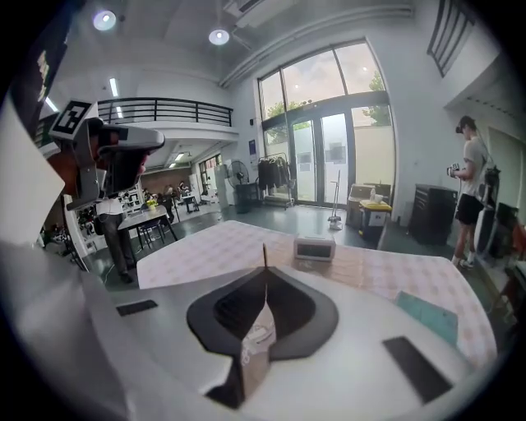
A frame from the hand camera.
Prompt: How far does the small box-like clock lie from the point of view of this shot? Roughly is fine. Write numbers in words.
Response: thirty-seven centimetres

Prompt: How long is the small box-like clock in reality? Roughly is fine. Write numbers in words.
Response: thirteen centimetres

